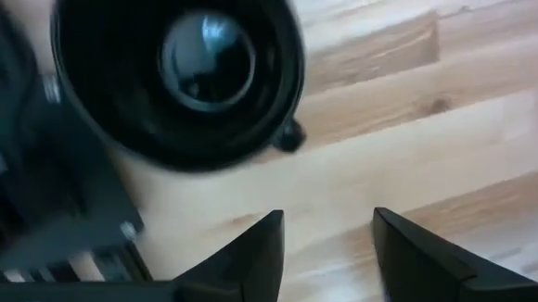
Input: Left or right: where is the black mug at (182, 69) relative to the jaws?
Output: left
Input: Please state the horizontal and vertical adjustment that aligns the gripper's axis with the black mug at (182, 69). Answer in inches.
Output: left 3.7 in / up 2.0 in
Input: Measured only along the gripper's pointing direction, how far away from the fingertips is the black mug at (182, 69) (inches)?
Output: 4.9 in
